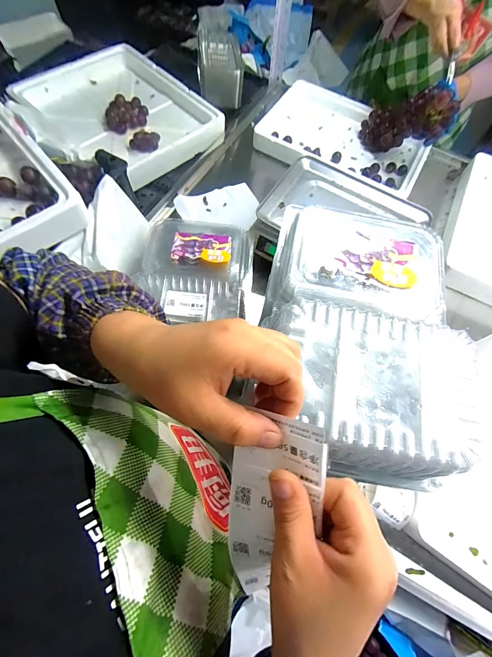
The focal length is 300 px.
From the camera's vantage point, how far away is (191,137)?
2.591 feet

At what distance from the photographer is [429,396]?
23.9 centimetres

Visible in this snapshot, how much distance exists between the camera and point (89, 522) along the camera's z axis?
19.5 cm

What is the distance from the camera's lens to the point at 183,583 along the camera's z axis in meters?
0.21

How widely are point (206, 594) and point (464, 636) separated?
54.8 centimetres

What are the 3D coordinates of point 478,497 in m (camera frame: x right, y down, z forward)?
(0.414, 0.301, 0.500)

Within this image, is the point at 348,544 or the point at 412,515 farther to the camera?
the point at 412,515

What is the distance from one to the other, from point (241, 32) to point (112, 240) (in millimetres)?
1172

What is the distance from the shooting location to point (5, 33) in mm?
1721

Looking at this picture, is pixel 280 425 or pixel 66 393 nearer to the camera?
pixel 280 425

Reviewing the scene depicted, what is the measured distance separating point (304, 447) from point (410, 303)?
0.752 ft

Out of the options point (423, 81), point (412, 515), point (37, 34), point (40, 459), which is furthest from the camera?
point (37, 34)

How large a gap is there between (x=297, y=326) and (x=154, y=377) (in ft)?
0.43

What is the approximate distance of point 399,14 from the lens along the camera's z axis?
709 mm

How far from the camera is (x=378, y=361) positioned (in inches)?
9.92

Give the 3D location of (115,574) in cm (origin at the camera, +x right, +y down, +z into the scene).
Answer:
(-8.4, 15.9, 18.5)

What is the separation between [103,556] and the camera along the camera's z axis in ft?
0.61

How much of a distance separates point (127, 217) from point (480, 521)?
85.7cm

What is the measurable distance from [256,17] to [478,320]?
1466mm

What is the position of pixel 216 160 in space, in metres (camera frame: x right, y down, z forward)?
(-0.080, -0.466, 0.854)

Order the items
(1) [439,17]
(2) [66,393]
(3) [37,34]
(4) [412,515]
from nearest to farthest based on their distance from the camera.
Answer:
(2) [66,393] → (4) [412,515] → (1) [439,17] → (3) [37,34]

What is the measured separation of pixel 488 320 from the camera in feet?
2.25

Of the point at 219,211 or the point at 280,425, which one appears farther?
the point at 219,211
